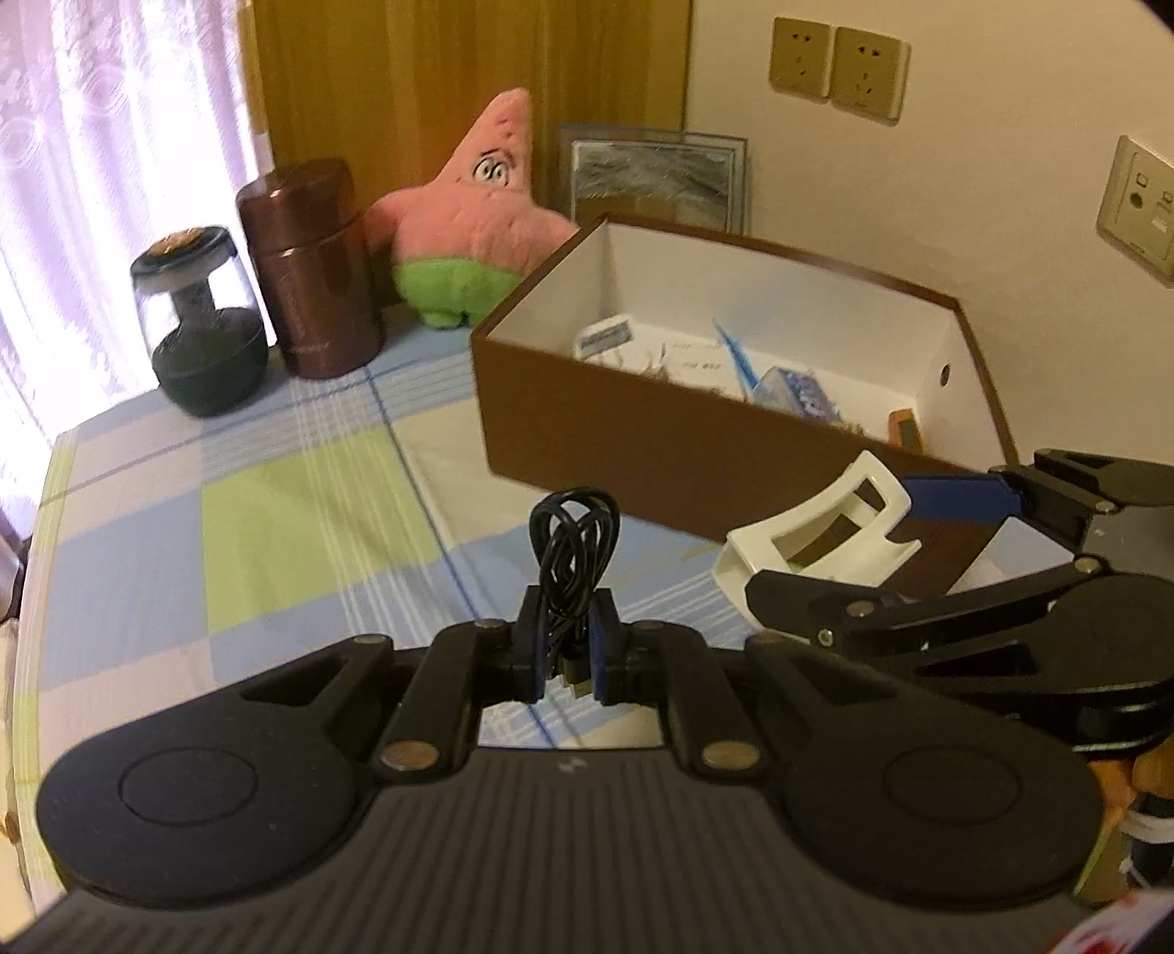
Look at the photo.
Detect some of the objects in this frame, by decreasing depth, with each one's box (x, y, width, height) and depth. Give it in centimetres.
picture frame: [558, 125, 190, 110]; 54.7 cm
pink starfish plush toy: [365, 89, 212, 239]; 45.4 cm
brown box: [472, 216, 545, 381]; 44.1 cm
blue pen: [713, 320, 47, 76]; 43.9 cm
wall power socket: [770, 18, 64, 80]; 41.5 cm
dark green glass jar: [131, 227, 138, 190]; 40.9 cm
orange small object: [888, 408, 36, 46]; 40.2 cm
brown metal thermos: [236, 158, 146, 221]; 38.3 cm
blue small package: [779, 369, 63, 55]; 36.8 cm
wall power socket: [831, 27, 80, 93]; 36.0 cm

